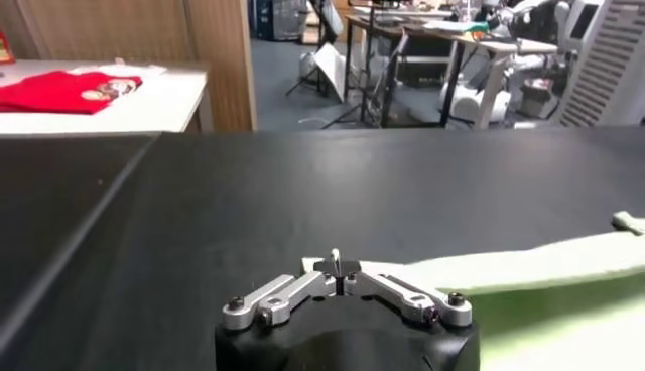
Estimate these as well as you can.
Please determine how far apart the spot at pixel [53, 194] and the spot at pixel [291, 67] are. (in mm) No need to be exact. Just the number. 4198
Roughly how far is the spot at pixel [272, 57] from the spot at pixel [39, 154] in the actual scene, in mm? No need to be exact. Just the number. 4590
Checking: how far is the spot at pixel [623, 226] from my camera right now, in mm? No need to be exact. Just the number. 404
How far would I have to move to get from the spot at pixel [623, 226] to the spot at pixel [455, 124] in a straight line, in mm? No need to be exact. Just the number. 2568
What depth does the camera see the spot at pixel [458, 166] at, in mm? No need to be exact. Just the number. 520
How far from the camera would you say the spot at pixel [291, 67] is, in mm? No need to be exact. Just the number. 4313
